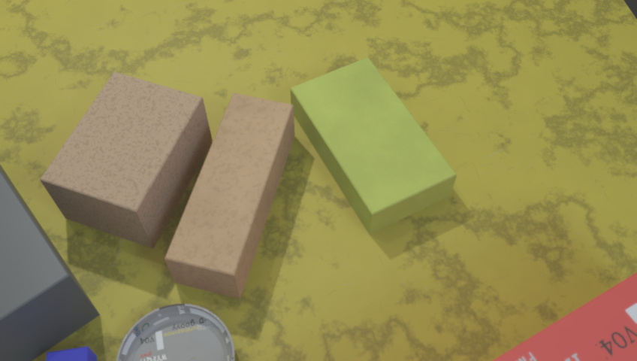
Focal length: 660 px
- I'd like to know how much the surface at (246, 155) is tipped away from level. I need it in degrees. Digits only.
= 0
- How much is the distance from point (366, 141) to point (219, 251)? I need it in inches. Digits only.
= 4.9
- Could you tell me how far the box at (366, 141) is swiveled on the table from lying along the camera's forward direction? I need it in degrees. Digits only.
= 28
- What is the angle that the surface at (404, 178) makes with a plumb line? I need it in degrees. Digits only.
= 90
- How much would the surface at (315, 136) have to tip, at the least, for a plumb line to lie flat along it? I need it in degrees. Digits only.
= 0
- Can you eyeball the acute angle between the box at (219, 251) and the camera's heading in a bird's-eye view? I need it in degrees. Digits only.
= 14
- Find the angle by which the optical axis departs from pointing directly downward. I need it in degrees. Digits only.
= 32
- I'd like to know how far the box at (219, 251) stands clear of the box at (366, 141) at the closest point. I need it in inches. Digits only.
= 0.3
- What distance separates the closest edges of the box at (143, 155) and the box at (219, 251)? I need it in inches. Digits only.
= 0.5
